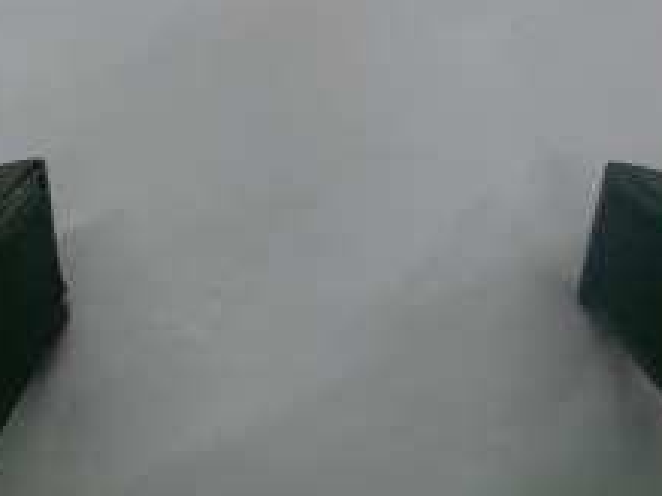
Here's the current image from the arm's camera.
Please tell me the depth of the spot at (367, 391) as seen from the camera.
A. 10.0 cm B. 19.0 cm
A
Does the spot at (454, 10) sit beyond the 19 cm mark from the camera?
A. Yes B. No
B
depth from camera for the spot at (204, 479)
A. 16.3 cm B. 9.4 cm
B
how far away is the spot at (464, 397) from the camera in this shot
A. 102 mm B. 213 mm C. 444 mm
A
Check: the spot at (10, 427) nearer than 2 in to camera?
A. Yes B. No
B
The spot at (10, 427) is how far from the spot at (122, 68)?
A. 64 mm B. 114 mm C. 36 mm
A
